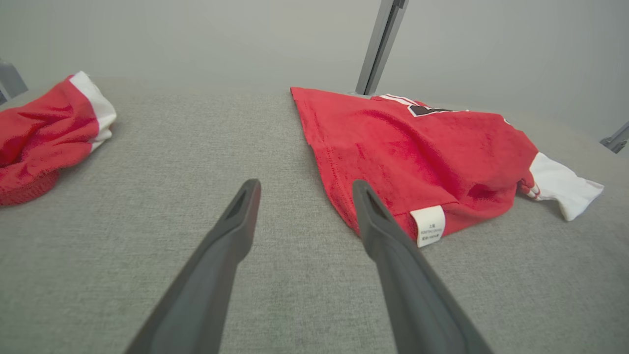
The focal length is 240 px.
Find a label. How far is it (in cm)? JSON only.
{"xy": [429, 217], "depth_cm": 18.9}
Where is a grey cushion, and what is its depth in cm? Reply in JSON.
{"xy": [99, 241], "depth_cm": 16.9}
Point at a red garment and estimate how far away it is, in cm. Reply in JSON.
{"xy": [435, 156], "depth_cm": 23.6}
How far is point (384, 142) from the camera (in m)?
0.245
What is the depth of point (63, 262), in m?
0.155
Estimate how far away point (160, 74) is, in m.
0.656
